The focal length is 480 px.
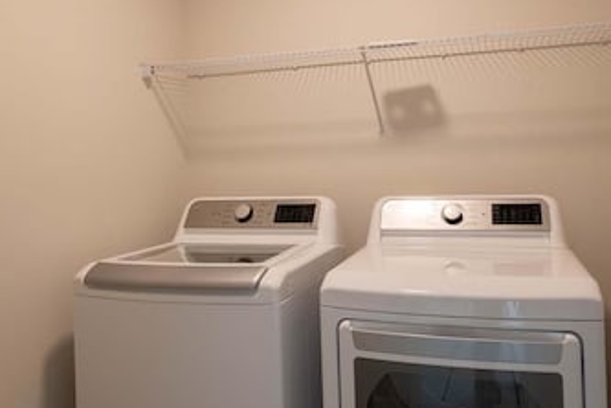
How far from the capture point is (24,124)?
1.50 meters

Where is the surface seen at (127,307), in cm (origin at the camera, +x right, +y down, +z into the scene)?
(-50, 28, 145)

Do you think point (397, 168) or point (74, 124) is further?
point (397, 168)

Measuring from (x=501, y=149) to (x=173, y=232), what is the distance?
1.45m

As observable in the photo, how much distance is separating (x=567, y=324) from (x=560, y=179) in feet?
2.86

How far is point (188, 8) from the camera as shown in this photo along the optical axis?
2253mm

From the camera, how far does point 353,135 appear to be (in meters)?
2.03

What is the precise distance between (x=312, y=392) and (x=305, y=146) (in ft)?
3.29

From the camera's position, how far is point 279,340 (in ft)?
4.36

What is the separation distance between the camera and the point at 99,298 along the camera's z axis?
1.48 meters

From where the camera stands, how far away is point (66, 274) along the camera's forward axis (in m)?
1.69

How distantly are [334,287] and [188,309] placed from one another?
42 cm

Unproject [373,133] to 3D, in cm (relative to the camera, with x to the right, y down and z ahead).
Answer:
(29, -30, 200)

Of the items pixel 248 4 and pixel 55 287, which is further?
pixel 248 4

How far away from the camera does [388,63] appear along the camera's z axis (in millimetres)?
1945

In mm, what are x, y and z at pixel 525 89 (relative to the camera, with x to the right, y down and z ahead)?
(858, -448, 1781)

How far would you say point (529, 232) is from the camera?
5.25 ft

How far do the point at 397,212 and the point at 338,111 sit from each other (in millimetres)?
539

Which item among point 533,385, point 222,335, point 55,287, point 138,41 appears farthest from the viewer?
point 138,41

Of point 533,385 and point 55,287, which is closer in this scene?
point 533,385

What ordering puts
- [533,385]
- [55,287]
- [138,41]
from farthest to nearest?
[138,41], [55,287], [533,385]

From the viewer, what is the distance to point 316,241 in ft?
5.84

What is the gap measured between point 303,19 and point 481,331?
4.90 ft
